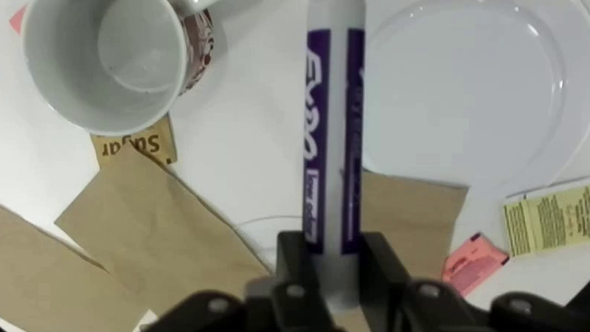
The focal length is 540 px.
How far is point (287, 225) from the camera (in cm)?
42.6
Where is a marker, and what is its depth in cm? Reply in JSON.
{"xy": [335, 104], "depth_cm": 15.5}
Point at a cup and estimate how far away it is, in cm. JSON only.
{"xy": [105, 49], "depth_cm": 38.0}
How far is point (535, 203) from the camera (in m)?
0.40
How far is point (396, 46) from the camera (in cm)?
36.0
